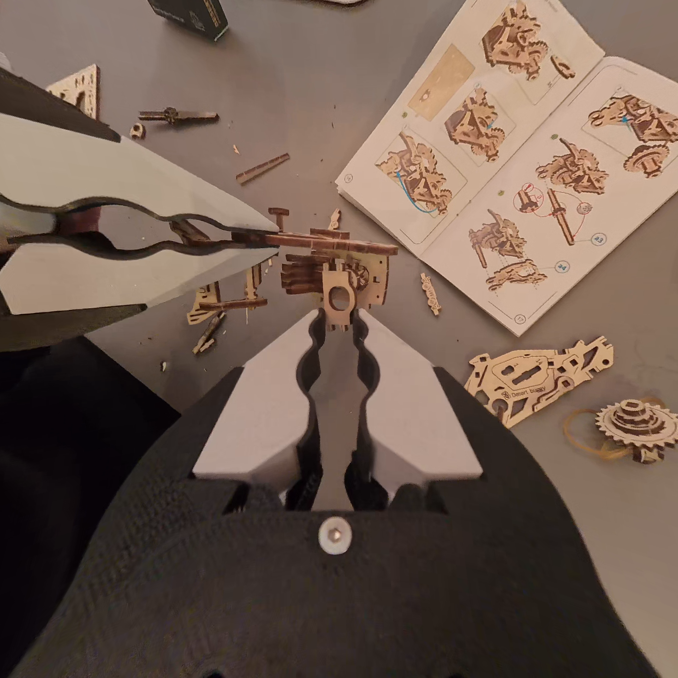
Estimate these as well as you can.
[INFO] estimated depth of the spot at pixel (x=216, y=24): 26.6 cm
[INFO] estimated depth of the spot at pixel (x=475, y=175): 19.9 cm
[INFO] estimated depth of the spot at pixel (x=34, y=376): 30.8 cm
[INFO] estimated depth of the spot at pixel (x=527, y=28): 17.8 cm
[INFO] estimated depth of the spot at pixel (x=378, y=175): 20.9 cm
